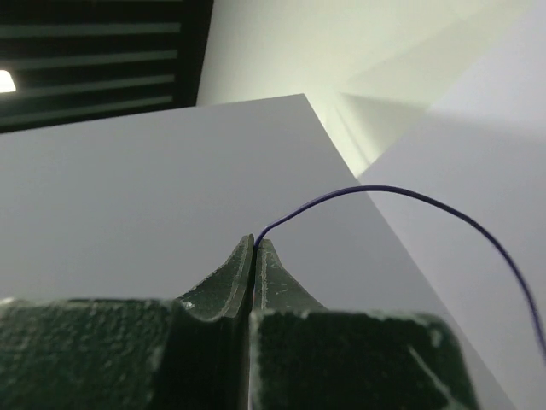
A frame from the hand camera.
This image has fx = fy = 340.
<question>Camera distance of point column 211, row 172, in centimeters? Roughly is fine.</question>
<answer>About 79 cm from the camera.</answer>
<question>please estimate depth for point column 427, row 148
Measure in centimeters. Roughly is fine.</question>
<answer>Its depth is about 78 cm.</answer>
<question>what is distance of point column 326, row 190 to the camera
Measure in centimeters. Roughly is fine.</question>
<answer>90 cm.</answer>
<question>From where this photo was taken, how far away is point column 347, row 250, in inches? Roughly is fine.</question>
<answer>Point column 347, row 250 sits about 32 in away.</answer>
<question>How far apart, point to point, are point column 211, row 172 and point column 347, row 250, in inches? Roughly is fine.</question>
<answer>I get 15 in.</answer>
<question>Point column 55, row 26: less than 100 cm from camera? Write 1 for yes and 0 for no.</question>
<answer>0</answer>
